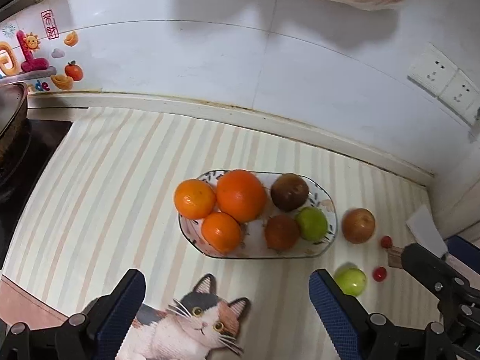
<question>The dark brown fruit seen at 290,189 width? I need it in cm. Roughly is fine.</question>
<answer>6</answer>
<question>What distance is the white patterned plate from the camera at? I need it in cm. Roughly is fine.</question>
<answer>37</answer>
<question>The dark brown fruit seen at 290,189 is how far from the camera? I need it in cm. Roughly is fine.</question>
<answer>37</answer>
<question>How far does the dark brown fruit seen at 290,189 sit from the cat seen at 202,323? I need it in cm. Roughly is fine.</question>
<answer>25</answer>
